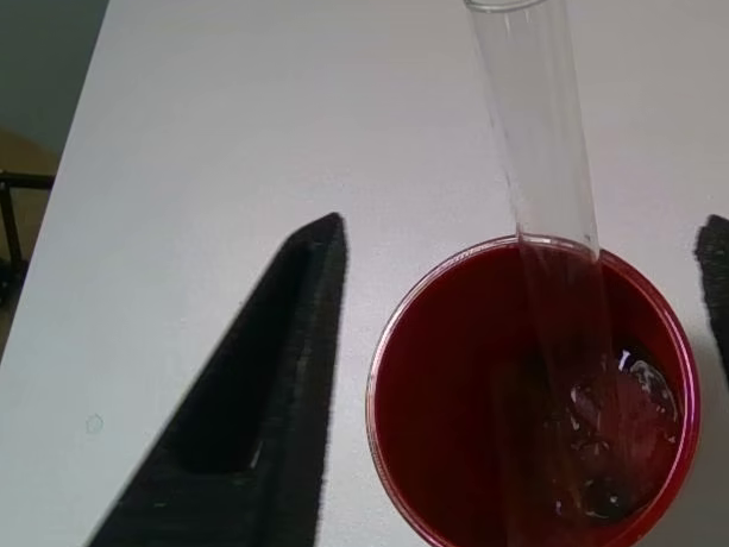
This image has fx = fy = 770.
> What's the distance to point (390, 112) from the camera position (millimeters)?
332 millimeters
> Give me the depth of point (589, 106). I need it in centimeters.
29.2 centimeters
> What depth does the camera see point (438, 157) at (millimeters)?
316 millimeters
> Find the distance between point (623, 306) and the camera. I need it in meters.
0.199 meters
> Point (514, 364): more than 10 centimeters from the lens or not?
yes
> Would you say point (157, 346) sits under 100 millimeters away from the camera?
no
